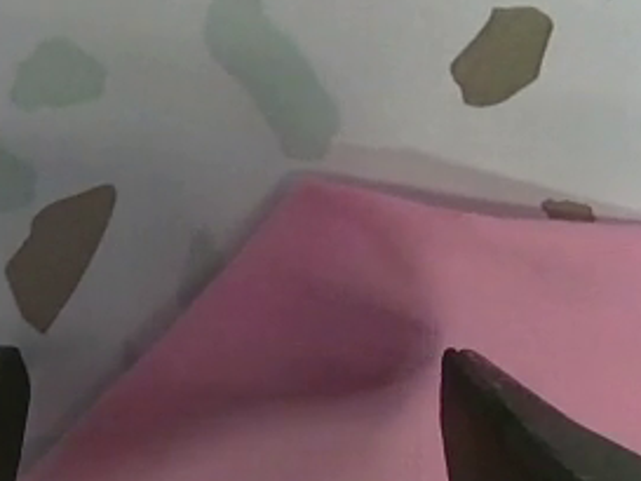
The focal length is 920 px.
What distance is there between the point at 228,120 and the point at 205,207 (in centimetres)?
1.5

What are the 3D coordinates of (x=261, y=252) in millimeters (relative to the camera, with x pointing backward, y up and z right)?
(-155, -2, -10)

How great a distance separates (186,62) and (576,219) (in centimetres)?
7.6

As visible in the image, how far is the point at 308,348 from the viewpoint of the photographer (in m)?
0.16

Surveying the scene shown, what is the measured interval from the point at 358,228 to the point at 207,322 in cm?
3.0

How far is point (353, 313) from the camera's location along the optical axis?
0.16 meters

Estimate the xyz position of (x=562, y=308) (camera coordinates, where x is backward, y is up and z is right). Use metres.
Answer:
(-0.174, -0.013, 0.045)

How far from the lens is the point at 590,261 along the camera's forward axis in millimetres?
171

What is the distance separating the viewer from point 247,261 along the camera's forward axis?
155 millimetres

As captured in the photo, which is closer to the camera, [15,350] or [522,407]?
[522,407]

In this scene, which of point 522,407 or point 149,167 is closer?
point 522,407

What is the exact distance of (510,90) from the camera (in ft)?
0.51

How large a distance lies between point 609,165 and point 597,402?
49 millimetres

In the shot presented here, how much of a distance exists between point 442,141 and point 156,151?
4.8 centimetres

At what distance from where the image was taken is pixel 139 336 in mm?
156

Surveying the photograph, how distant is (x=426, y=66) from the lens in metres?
0.15

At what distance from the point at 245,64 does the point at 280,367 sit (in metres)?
0.06

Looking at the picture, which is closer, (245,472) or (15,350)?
(15,350)

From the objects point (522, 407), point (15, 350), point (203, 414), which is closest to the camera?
point (522, 407)

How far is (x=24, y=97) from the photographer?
136 mm

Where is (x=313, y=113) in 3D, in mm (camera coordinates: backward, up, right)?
(-148, 21, -1)

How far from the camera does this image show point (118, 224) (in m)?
0.15

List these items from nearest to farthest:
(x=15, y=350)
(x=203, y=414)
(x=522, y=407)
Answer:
1. (x=522, y=407)
2. (x=15, y=350)
3. (x=203, y=414)
